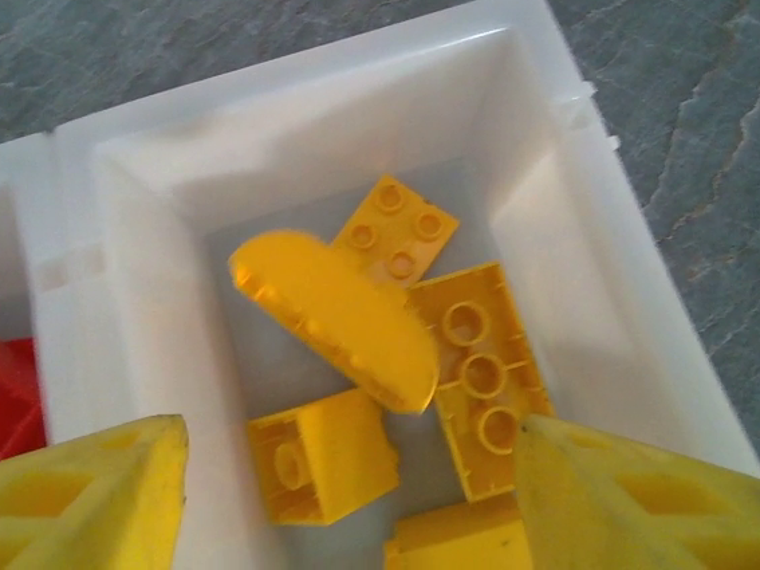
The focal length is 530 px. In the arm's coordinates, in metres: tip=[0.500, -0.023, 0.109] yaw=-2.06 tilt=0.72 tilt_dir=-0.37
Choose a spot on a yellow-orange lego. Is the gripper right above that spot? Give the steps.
Yellow-orange lego: pixel (325, 456)
Spot straight below the gripper: (374, 417)
Gap right in the picture ≈ -0.013 m
Gap up in the picture ≈ -0.009 m
Picture right, in the arm's axes = (cos(yaw), sin(yaw)) = (cos(-2.06), sin(-2.06)) = (-0.470, -0.883)
Picture up, in the arm's axes = (-sin(yaw), cos(yaw)) = (0.883, -0.470)
Move = gap right × picture right + gap up × picture up = -0.013 × (-0.470, -0.883) + (-0.009) × (0.883, -0.470) = (-0.002, 0.016) m
Target = tip + move = (0.500, -0.023) + (-0.002, 0.016) = (0.498, -0.007) m
Length of the move = √((-0.002)² + 0.016²) = 0.016 m
Lined up (within 0.02 m)? 0.016 < 0.02, so yes
